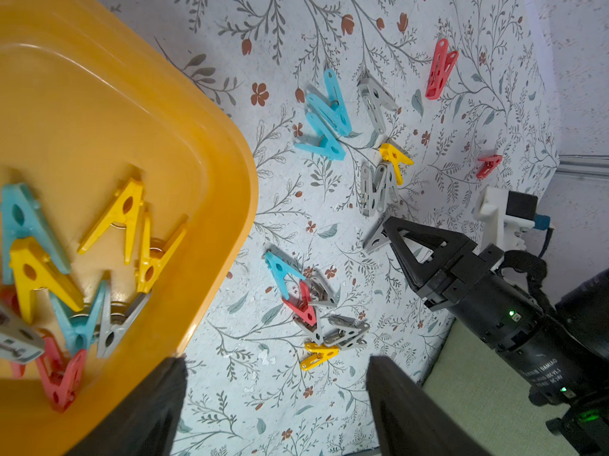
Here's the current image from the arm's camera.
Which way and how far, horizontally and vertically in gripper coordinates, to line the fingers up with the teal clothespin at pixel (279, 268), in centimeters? left by 0.4 and down by 6.4
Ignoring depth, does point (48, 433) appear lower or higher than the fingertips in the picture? lower
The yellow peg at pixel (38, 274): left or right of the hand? left
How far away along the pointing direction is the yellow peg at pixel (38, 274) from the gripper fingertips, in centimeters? 5.9
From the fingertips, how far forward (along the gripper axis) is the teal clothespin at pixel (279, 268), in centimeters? 15.0
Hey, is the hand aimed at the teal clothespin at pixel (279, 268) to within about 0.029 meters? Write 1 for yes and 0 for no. 0
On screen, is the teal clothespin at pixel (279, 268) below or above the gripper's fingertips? above
